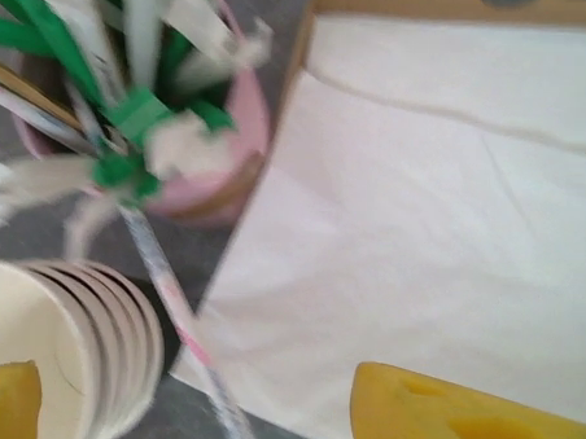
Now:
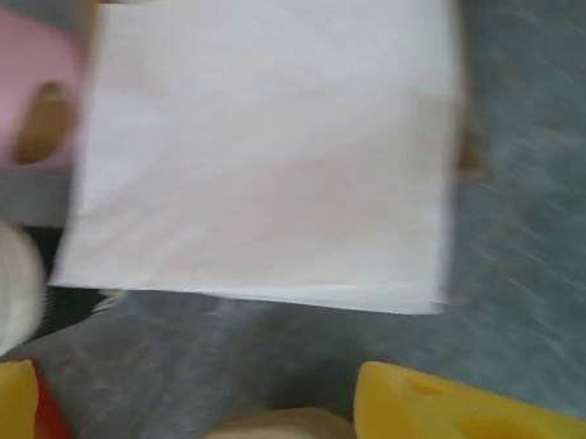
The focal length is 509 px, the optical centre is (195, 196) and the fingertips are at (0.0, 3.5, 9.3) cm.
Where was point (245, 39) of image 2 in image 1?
[448, 193]
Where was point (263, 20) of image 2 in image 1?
[474, 184]
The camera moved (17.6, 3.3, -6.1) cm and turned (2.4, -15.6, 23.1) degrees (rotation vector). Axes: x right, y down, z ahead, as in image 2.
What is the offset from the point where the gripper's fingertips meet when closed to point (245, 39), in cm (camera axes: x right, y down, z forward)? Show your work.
Match in image 1: (448, 193)
Lens distortion: small
Without the rotation = (448, 193) rotated by (-2.4, 15.6, -23.1) degrees = (625, 66)
Parallax in x = 625 − 245 = 380 px
Pixels from centre = 625 − 195 = 430 px
Depth = (focal length × move right − pixels from centre × move ahead) ÷ parallax = (509 × 17.6 − 430 × (-6.1)) ÷ 380 = (8958.4 − (-2623)) ÷ 380 = 11581.4 ÷ 380 = 30.5 cm
Right of the camera = (x − centre x) × depth ÷ focal length = (245 − 195) × 30.5 ÷ 509 = 3.0 cm
Down from the camera = (y − centre y) × depth ÷ focal length = (39 − 196) × 30.5 ÷ 509 = -9.4 cm
From the fingertips = (right, down, depth) − fingertips = (3.0, -9.4, 30.5) − (0.0, 3.5, 9.3) = (3.0, -12.9, 21.2) cm
Between the fingers? no
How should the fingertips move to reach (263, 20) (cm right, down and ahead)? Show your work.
Match in image 1: (474, 184)
Lens distortion: small
Without the rotation = (474, 184) rotated by (-2.4, 15.6, -23.1) degrees = (654, 42)
Parallax in x = 654 − 263 = 391 px
Pixels from centre = 654 − 195 = 459 px
Depth = (focal length × move right − pixels from centre × move ahead) ÷ parallax = (509 × 17.6 − 459 × (-6.1)) ÷ 391 = (8958.4 − (-2799.9)) ÷ 391 = 11758.3 ÷ 391 = 30.1 cm
Right of the camera = (x − centre x) × depth ÷ focal length = (263 − 195) × 30.1 ÷ 509 = 4.0 cm
Down from the camera = (y − centre y) × depth ÷ focal length = (20 − 196) × 30.1 ÷ 509 = -10.4 cm
From the fingertips = (right, down, depth) − fingertips = (4.0, -10.4, 30.1) − (0.0, 3.5, 9.3) = (4.0, -13.9, 20.8) cm
Between the fingers? no
